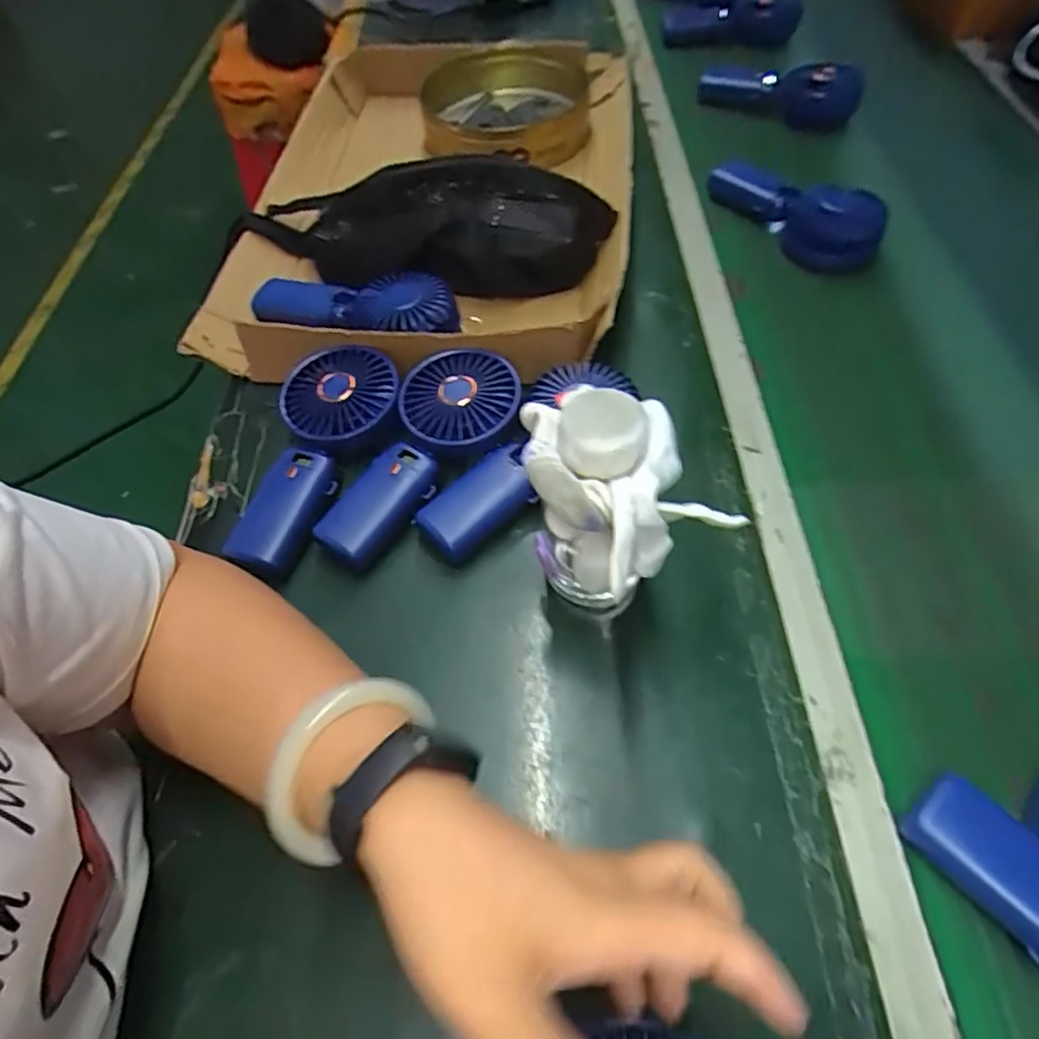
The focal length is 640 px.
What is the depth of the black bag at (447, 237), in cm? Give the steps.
Edges: (232, 227), (615, 227)
True size: about 34.1 cm
Size in the image = 615 - 232 = 383 px
Distance = focal length * true size / size in the image = 640 * 34.1 / 383 = 57.0 cm
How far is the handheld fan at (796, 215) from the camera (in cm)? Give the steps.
Edges: (706, 187), (886, 228)
True size: about 18.5 cm
Size in the image = sqrt((886 - 706)^2 + (228 - 187)^2) = 185 px
Distance = focal length * true size / size in the image = 640 * 18.5 / 185 = 64.0 cm
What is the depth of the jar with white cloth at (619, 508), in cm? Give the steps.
Edges: (530, 401), (652, 577)
True size: about 11.8 cm
Size in the image = sqrt((652 - 530)^2 + (577 - 401)^2) = 214 px
Distance = focal length * true size / size in the image = 640 * 11.8 / 214 = 35.3 cm
